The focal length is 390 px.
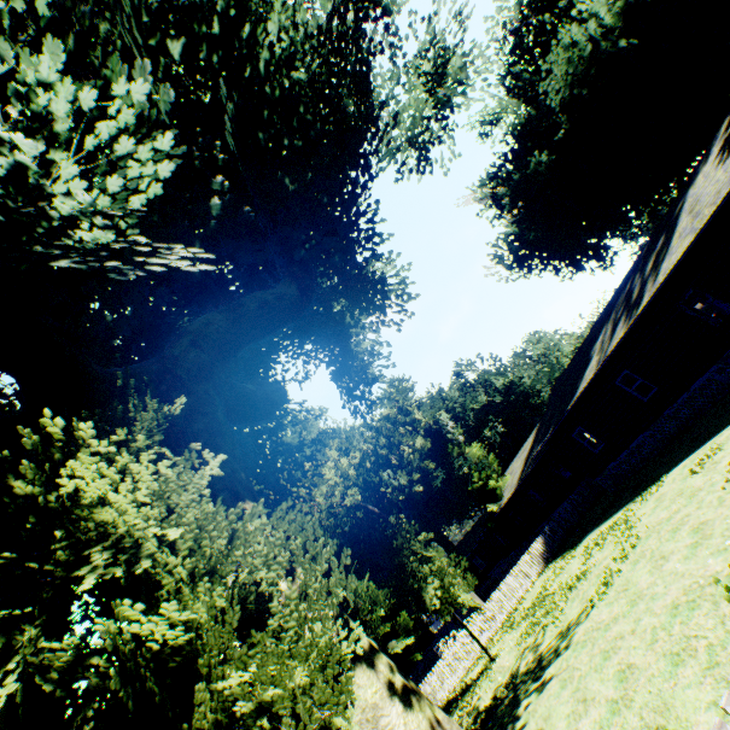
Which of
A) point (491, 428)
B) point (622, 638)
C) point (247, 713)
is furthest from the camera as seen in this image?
point (491, 428)

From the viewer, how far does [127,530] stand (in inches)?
183

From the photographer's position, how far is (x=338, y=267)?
25547 mm

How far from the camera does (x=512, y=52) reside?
32.3 meters

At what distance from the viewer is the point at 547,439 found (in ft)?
79.1

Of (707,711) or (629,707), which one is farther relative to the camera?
(629,707)

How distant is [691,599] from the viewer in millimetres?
7010

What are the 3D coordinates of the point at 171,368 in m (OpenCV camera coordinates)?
(-6.05, 0.10, 11.97)

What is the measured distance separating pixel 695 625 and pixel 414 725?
4.88 m

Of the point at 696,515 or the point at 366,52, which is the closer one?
the point at 696,515

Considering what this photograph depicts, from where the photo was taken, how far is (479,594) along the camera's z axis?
40.9 metres

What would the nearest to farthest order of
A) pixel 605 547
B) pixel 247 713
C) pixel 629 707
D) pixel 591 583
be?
pixel 247 713 < pixel 629 707 < pixel 591 583 < pixel 605 547

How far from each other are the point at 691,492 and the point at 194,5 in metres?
24.2

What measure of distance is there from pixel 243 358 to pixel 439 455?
26910mm

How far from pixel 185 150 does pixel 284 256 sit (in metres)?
9.77

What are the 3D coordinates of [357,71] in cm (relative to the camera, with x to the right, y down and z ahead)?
(-37, -1351, 1752)

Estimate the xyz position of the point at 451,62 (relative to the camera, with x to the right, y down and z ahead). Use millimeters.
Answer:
(3968, -13965, 17595)

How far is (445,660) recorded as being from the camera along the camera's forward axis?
2046 cm

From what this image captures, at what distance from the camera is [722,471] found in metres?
10.4

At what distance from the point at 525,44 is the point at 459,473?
4019cm

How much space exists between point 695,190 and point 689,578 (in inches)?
647

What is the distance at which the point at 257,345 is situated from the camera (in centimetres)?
2305
